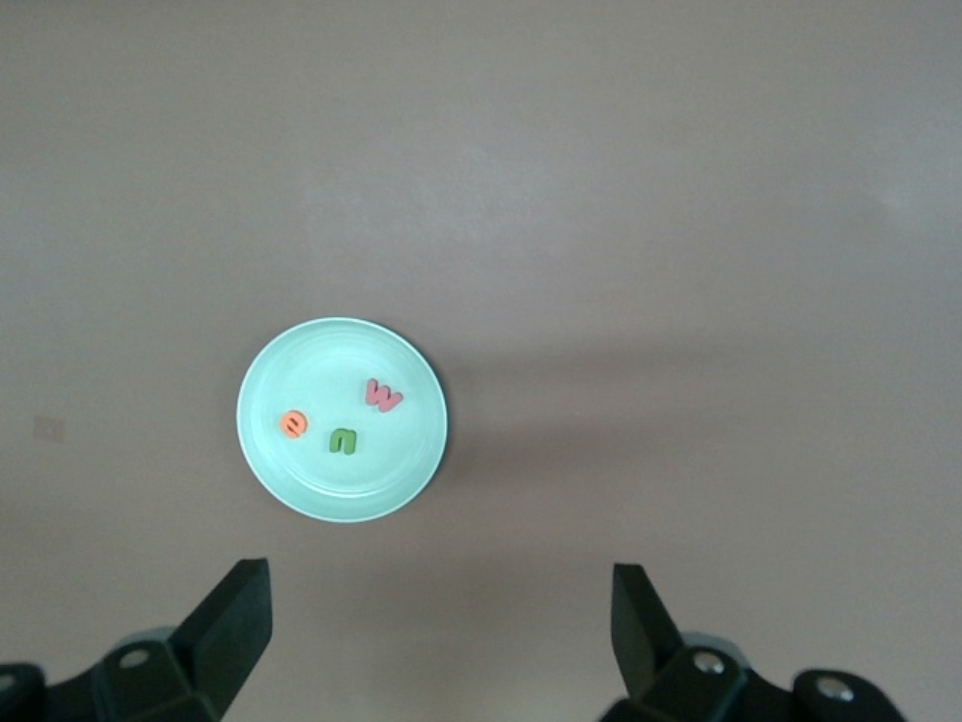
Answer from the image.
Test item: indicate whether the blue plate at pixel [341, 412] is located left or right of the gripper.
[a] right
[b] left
[b] left
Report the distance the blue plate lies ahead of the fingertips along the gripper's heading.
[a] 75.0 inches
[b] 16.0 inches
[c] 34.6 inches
[b] 16.0 inches
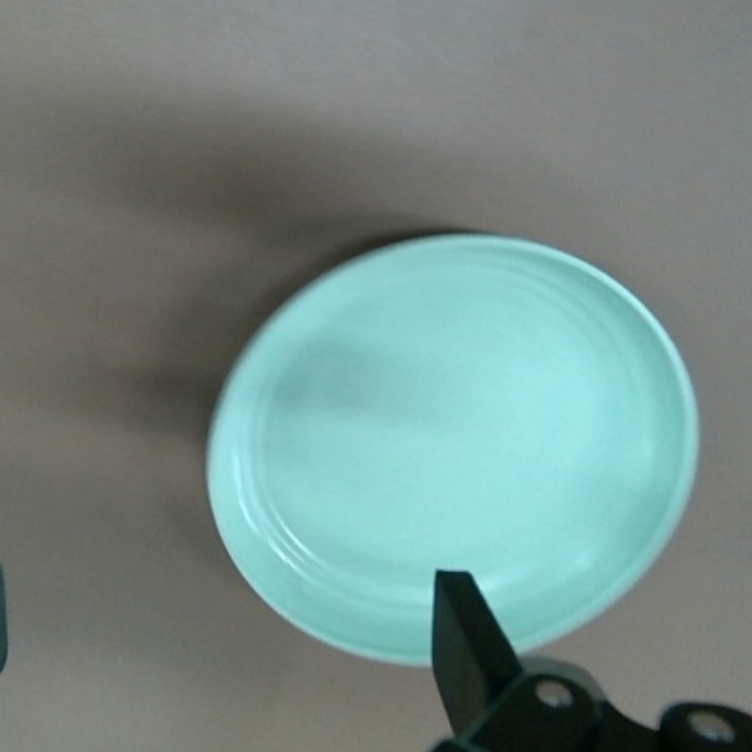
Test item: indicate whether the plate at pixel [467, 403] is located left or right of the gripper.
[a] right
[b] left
[a] right
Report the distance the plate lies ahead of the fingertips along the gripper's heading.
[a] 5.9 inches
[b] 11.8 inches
[a] 5.9 inches
